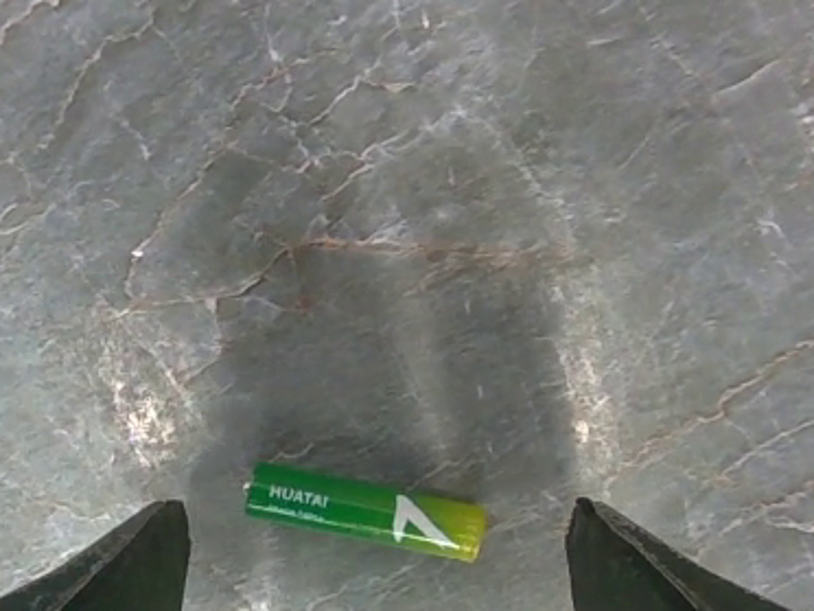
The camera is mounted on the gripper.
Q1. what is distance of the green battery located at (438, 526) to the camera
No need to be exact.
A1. About 15 centimetres.

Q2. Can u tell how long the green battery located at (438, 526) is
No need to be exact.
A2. About 4 centimetres.

